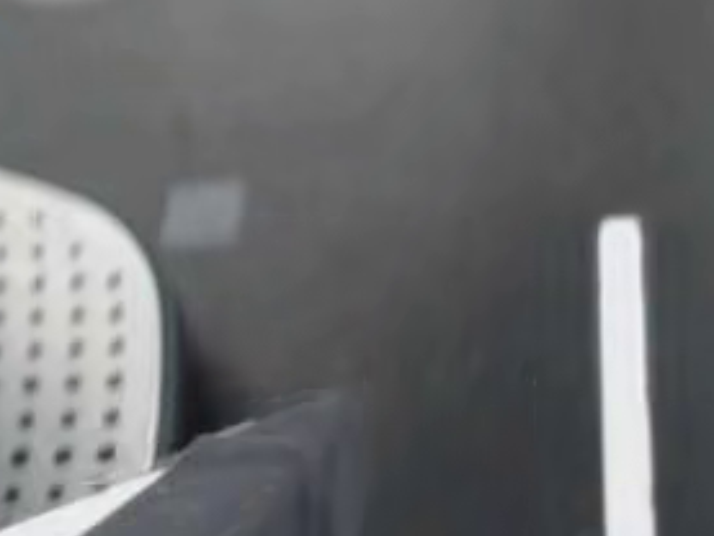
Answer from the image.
From where this photo was taken, how far away is the spot at 563,73? Reply in plain English.
=> The spot at 563,73 has a depth from the camera of 41.4 centimeters.
Check if the spot at 277,148 is closer to camera than the spot at 63,426. Write 1 for yes and 0 for no.
=> 0
For this image, is the spot at 1,19 less than 20 centimeters away from the camera? Write 1 for yes and 0 for no.
=> 0
How far from the camera would you say the spot at 297,362 is? Reply in plain English.
=> The estimated depth of the spot at 297,362 from the camera is 38.5 centimeters.
